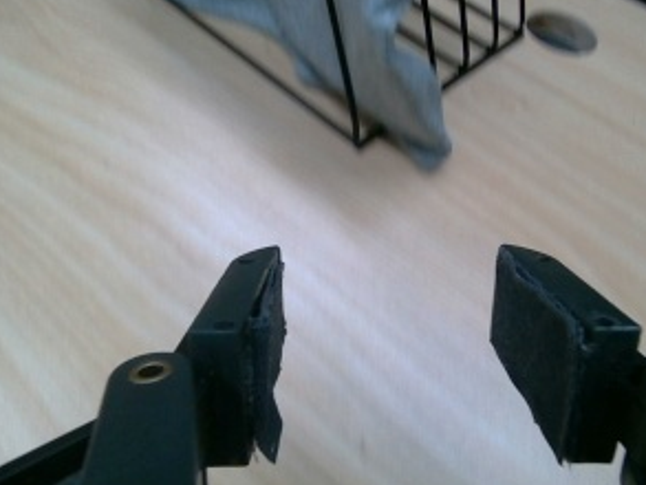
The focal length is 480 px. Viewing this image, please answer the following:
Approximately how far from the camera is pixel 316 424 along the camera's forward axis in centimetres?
16.8

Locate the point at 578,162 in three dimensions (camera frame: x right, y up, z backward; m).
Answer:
(0.138, 0.043, -0.250)

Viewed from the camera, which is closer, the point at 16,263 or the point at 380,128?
the point at 16,263

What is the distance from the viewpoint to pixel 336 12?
0.210 meters

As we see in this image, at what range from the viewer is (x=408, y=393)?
0.575ft

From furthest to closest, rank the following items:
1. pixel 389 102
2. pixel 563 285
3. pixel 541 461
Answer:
pixel 389 102, pixel 541 461, pixel 563 285

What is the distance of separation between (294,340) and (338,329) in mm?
18

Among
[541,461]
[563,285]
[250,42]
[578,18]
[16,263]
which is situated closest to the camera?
[563,285]

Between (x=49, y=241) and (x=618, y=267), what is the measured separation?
249 mm

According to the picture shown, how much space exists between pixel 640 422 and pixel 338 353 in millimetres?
125

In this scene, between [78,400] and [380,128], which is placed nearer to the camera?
[78,400]

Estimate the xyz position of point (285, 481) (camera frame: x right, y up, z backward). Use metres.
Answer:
(-0.012, -0.079, -0.157)

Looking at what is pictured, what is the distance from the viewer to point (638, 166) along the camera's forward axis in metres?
0.252

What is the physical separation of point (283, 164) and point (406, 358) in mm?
110

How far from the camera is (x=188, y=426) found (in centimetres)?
5.6

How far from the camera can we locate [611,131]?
271 millimetres

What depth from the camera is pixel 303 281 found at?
0.651 ft

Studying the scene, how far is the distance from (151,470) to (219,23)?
29.5 cm

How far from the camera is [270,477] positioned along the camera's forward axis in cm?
15.8

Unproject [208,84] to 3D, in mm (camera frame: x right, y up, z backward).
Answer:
(-61, 85, -262)

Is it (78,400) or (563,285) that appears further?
(78,400)

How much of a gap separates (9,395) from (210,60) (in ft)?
0.634

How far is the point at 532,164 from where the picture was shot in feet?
0.810
